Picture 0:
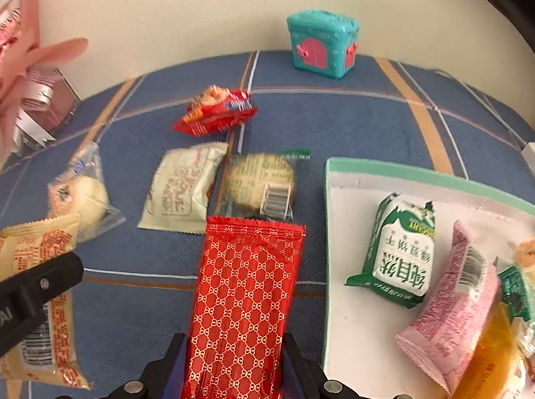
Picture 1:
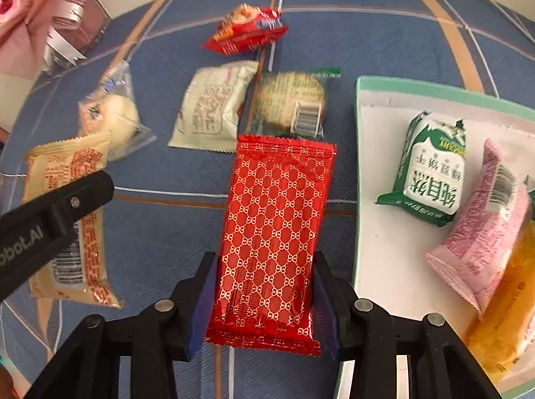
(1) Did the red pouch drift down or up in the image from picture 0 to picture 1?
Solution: up
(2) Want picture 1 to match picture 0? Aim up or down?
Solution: up
